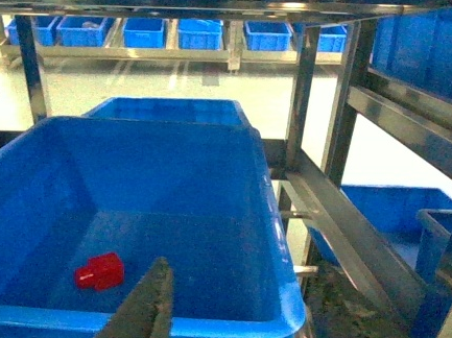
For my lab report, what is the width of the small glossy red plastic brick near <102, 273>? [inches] About 1.6 inches
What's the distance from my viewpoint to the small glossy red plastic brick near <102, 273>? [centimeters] About 51.8 centimeters
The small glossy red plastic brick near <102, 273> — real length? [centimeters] About 6.1 centimeters
